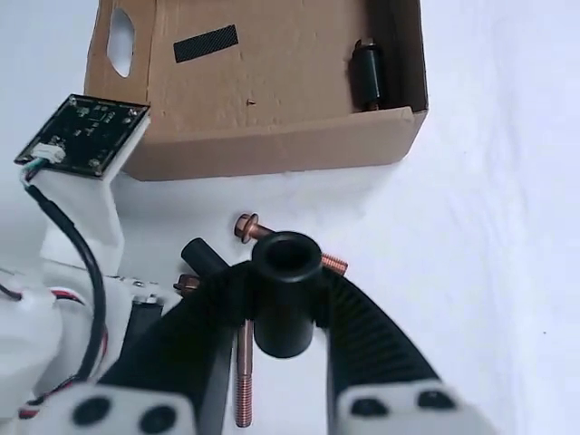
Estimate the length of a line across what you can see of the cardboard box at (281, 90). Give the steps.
Actual span: about 19.9 cm
Edges: (85, 90), (425, 90)
Span in pixels = 425 - 85 = 340 px
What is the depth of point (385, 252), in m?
0.255
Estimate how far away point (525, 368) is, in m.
0.226
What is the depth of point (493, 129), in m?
0.263
